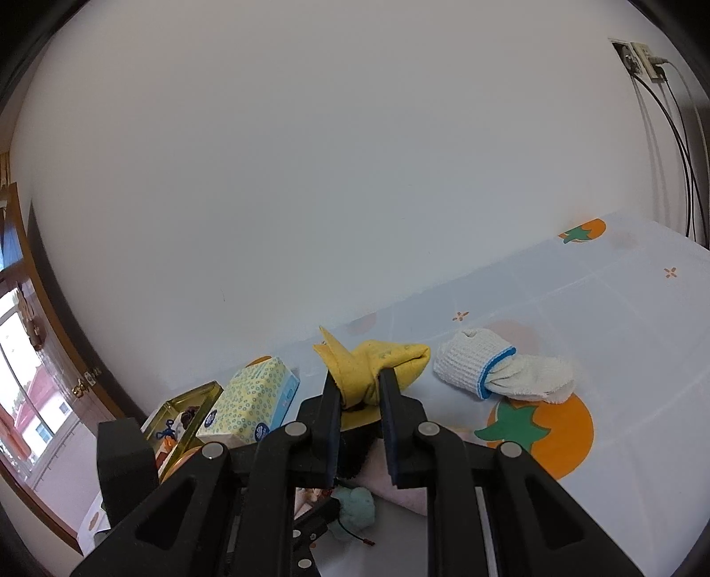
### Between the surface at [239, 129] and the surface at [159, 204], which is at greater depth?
surface at [159, 204]

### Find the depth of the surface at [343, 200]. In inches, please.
14.1

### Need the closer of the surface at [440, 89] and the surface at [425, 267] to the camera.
surface at [440, 89]

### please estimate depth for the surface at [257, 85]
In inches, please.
10.9

